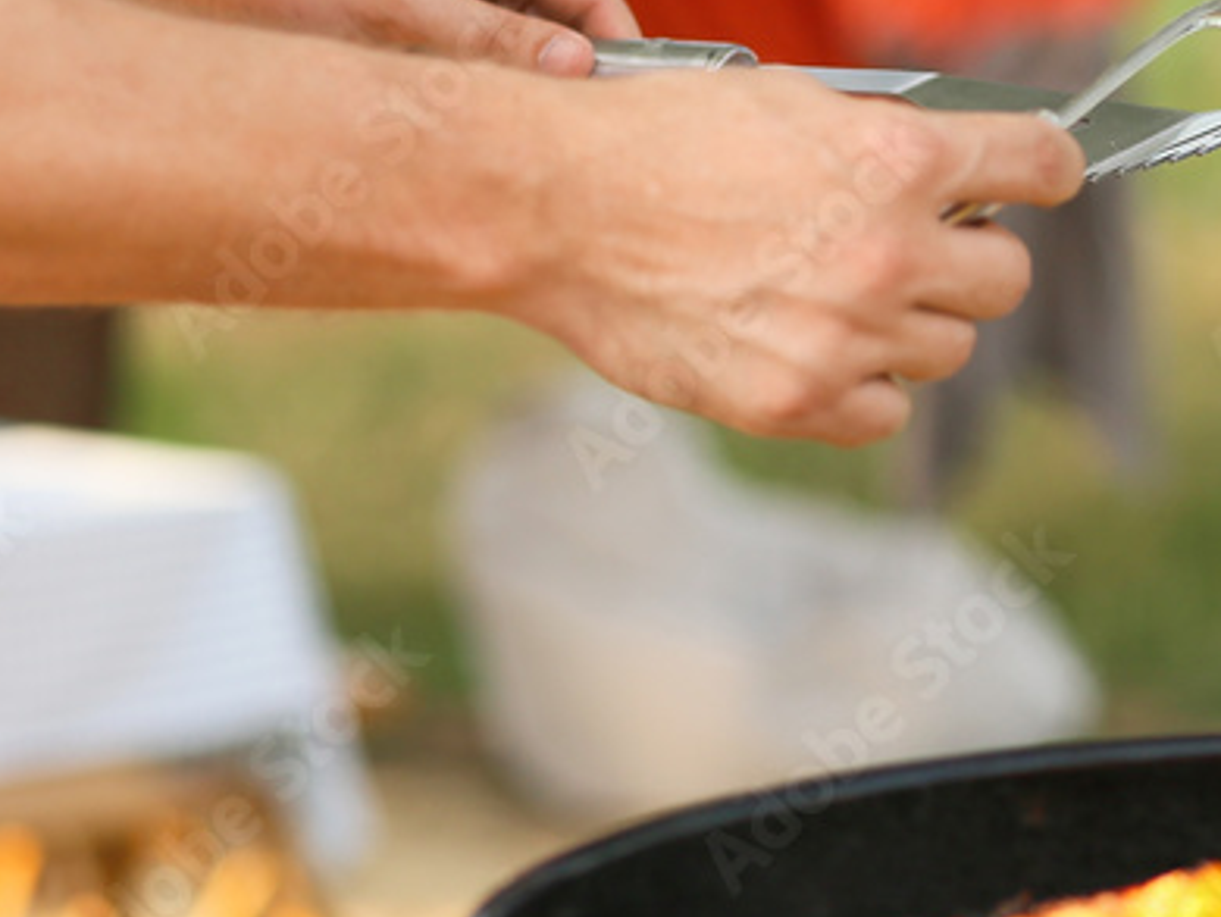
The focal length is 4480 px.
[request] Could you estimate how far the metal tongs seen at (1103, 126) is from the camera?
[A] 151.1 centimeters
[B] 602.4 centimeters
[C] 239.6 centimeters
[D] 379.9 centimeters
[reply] [A]
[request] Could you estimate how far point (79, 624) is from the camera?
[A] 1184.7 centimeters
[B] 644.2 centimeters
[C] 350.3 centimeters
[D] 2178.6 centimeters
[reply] [C]
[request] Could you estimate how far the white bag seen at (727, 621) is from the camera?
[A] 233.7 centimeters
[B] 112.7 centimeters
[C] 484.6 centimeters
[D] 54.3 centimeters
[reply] [C]
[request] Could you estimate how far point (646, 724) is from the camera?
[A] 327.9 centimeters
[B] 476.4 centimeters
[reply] [B]
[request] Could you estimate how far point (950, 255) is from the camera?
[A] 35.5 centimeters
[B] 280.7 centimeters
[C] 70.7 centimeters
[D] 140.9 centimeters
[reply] [D]
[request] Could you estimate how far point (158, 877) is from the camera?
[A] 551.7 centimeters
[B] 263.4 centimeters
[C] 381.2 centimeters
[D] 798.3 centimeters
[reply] [C]
